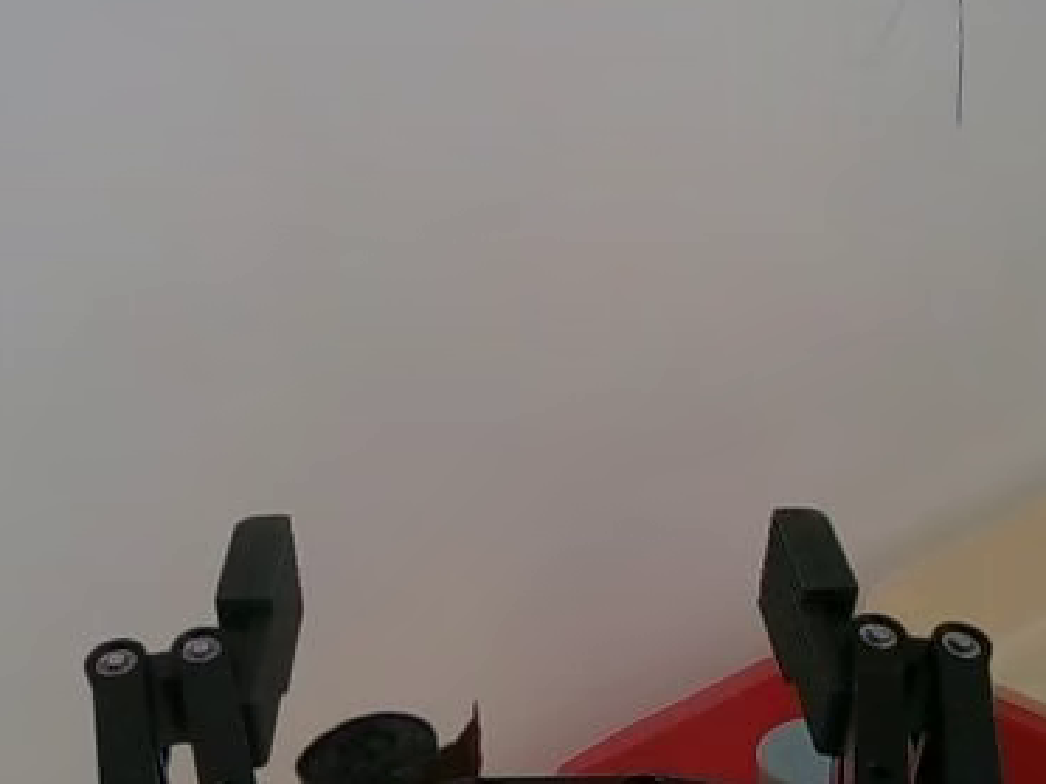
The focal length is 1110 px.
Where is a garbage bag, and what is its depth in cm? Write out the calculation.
Position in the image: (372, 757)
Opposite edges: (298, 776), (480, 729)
Size in pixels = sqrt((480 - 298)^2 + (776 - 729)^2) = 188 px
Actual size: about 6.1 cm
Distance from the camera = focal length * actual size / size in pixels = 1110 * 6.1 / 188 = 36.0 cm
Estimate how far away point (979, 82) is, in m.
0.67
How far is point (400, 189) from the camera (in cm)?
49.6
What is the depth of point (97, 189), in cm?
43.4
